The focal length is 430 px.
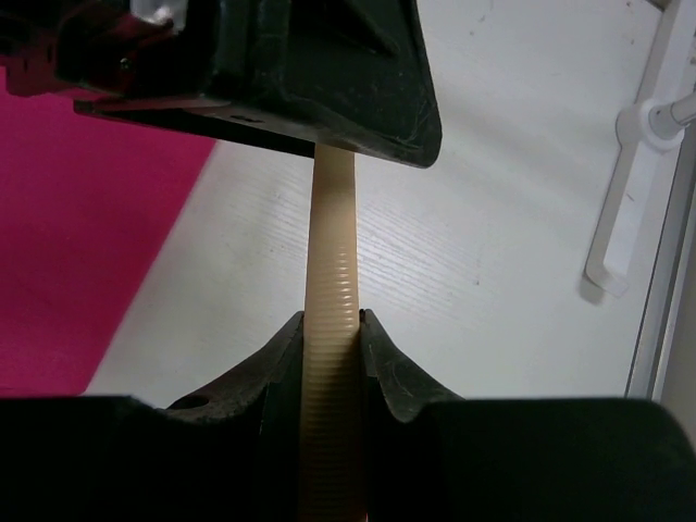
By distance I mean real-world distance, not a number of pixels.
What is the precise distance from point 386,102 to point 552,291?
0.335 m

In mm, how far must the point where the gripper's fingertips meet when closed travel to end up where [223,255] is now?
182

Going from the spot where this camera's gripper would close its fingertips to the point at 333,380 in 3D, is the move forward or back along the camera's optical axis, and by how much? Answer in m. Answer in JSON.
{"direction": "back", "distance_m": 0.063}

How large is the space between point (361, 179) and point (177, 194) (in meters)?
0.139

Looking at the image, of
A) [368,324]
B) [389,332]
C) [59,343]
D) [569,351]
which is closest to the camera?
[368,324]

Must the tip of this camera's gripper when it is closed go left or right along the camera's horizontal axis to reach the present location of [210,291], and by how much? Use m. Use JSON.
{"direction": "left", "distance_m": 0.093}

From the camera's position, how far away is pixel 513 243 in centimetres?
37.9

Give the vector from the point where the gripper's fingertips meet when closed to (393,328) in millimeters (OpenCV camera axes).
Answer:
(39, 31, 187)

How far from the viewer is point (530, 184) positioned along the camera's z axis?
0.394 meters

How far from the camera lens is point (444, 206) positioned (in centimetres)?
36.5

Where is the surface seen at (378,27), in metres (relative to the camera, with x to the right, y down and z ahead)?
(0.006, -0.053, 0.096)

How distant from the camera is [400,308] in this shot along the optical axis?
34.1 centimetres

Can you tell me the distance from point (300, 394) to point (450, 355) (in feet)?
0.947

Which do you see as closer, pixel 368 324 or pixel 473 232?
pixel 368 324

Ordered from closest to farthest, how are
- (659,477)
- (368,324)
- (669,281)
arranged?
1. (659,477)
2. (368,324)
3. (669,281)

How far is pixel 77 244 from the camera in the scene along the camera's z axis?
271 mm

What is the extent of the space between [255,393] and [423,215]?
0.297 metres

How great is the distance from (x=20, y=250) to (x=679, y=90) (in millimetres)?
613

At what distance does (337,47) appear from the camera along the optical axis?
3.55 inches

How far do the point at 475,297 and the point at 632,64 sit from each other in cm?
32.4

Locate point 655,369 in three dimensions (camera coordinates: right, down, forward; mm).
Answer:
(300, 104, 418)

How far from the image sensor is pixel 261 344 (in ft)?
1.007

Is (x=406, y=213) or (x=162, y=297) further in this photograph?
(x=406, y=213)

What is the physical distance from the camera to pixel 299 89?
0.269 feet

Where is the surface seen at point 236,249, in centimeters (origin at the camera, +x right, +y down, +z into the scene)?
(-8.2, -1.0, 31.1)

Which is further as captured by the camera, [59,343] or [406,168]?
[406,168]

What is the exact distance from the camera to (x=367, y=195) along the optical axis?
0.346 metres
